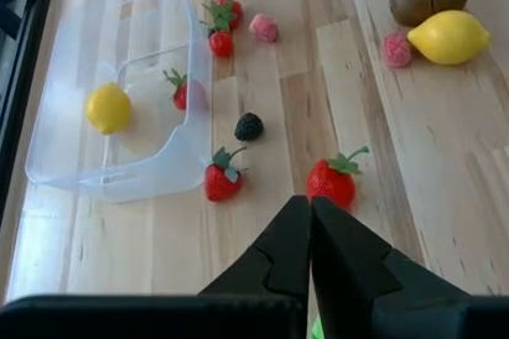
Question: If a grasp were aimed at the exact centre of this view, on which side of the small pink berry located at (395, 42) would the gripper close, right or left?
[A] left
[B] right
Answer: A

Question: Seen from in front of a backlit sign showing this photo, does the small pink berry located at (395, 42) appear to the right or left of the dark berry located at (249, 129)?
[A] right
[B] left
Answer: A

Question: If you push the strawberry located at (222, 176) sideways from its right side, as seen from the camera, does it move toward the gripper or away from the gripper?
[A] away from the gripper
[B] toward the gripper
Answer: A

